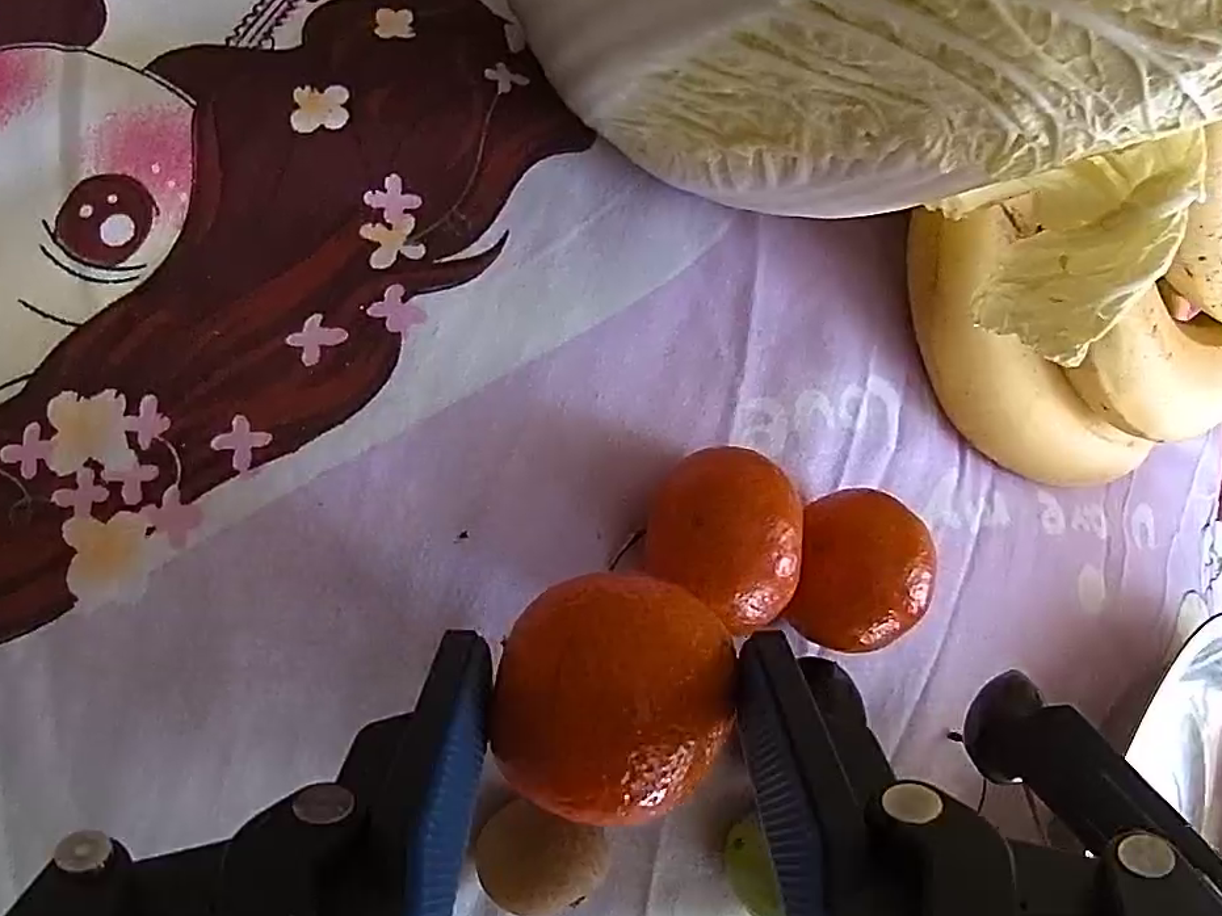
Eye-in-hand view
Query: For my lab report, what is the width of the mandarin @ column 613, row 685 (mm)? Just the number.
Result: 36
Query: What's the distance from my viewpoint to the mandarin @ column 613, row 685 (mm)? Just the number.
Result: 109
